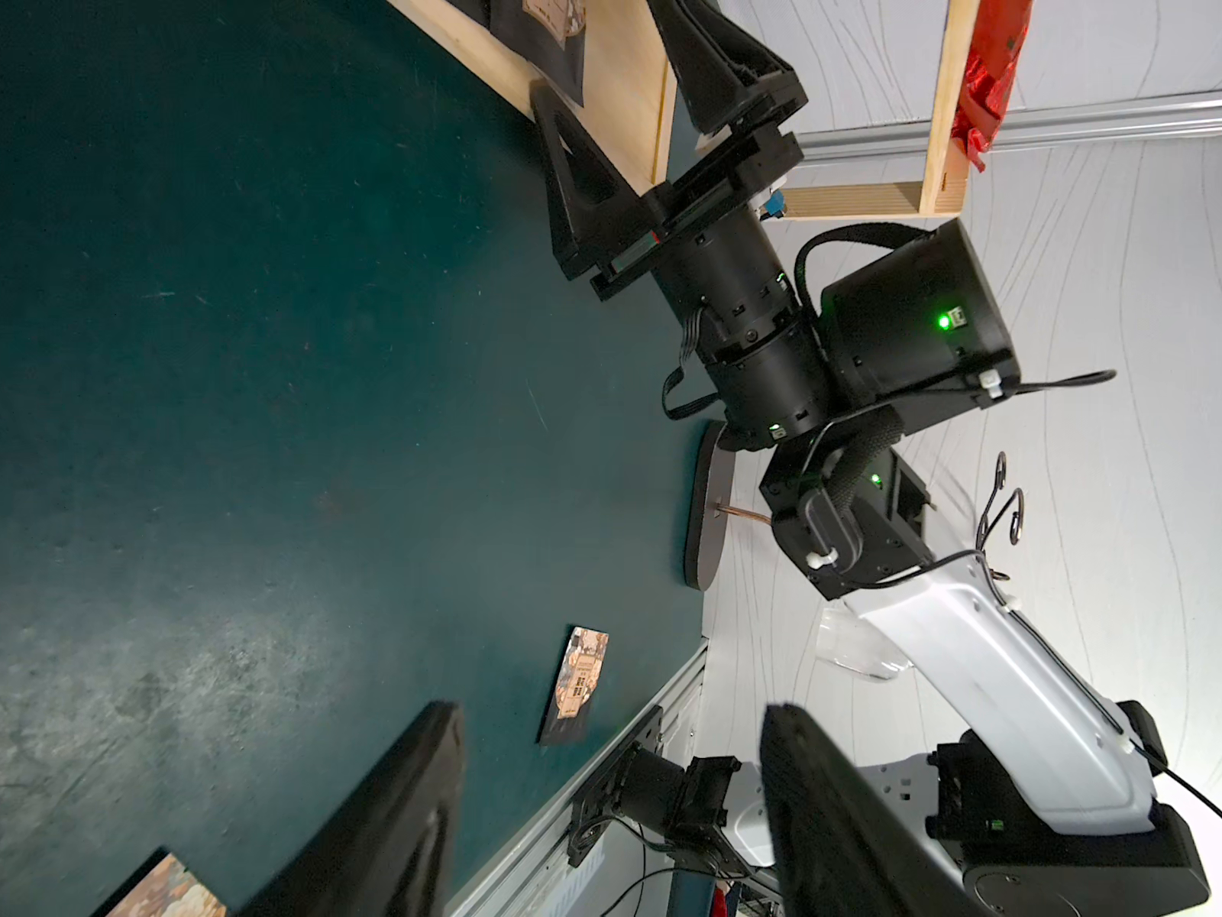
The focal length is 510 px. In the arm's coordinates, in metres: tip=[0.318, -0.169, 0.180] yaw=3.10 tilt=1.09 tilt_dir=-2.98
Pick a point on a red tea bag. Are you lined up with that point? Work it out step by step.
Red tea bag: at (990, 71)
Where the gripper would land if lowered straight down: (165, 533)
Gap right in the image ≈ 0.267 m
Gap up in the image ≈ 0.164 m
Image right, in the arm's axes = (cos(yaw), sin(yaw)) = (cos(3.10), sin(3.10)) = (-0.999, 0.042)
Image up, in the arm's axes = (-sin(yaw), cos(yaw)) = (-0.042, -0.999)
Move = gap right · image right + gap up · image up = 0.267 · (-0.999, 0.042) + 0.164 · (-0.042, -0.999) = (-0.274, -0.153) m
Goal = tip + move = (0.318, -0.169) + (-0.274, -0.153) = (0.044, -0.322) m
Length of the move = √((-0.274)² + (-0.153)²) = 0.314 m
Lined up (within 0.02 m)? 0.314 ≥ 0.02, so no
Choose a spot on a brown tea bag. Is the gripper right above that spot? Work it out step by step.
Brown tea bag: at (577, 684)
Where the gripper would land if lowered straight down: (165, 533)
Gap right in the image ≈ 0.244 m
Gap up in the image ≈ -0.239 m
Image right, in the arm's axes = (cos(yaw), sin(yaw)) = (cos(3.10), sin(3.10)) = (-0.999, 0.042)
Image up, in the arm's axes = (-sin(yaw), cos(yaw)) = (-0.042, -0.999)
Move = gap right · image right + gap up · image up = 0.244 · (-0.999, 0.042) + (-0.239) · (-0.042, -0.999) = (-0.234, 0.249) m
Goal = tip + move = (0.318, -0.169) + (-0.234, 0.249) = (0.084, 0.080) m
Length of the move = √((-0.234)² + 0.249²) = 0.342 m
Lined up (within 0.02 m)? 0.342 ≥ 0.02, so no
